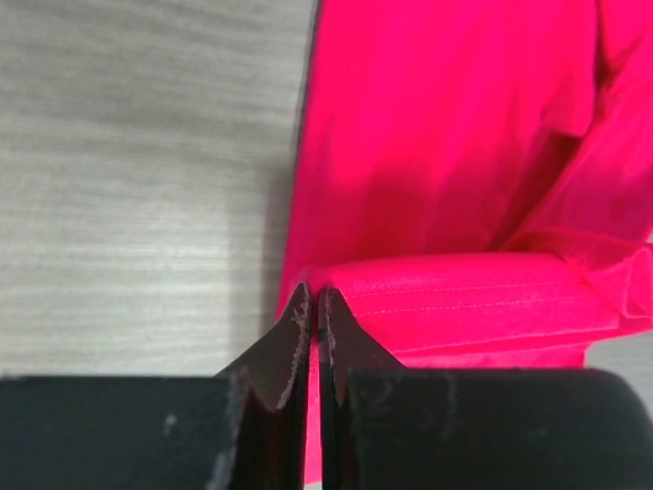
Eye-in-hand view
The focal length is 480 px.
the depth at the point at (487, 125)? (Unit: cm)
21.5
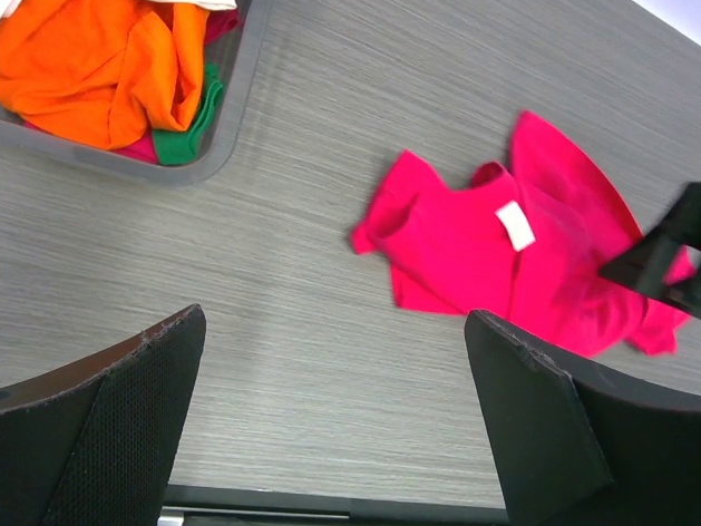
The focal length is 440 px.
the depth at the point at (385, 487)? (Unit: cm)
37.7
